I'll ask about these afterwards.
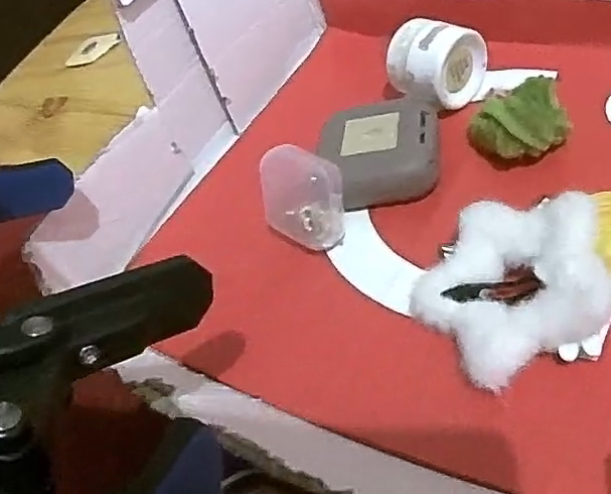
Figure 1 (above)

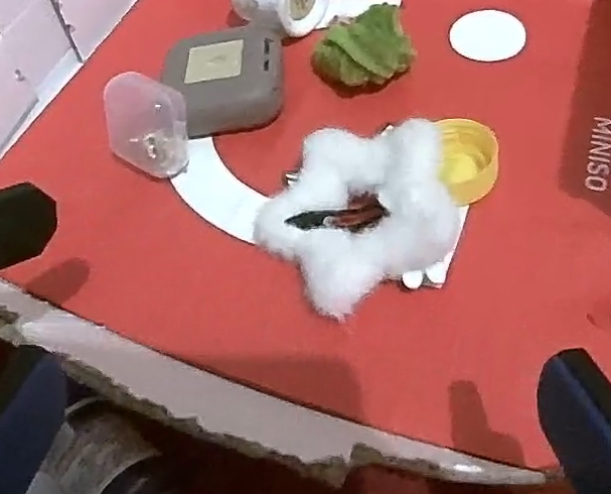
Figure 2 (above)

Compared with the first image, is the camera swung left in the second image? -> no
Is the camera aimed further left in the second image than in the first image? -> no
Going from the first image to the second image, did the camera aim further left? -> no
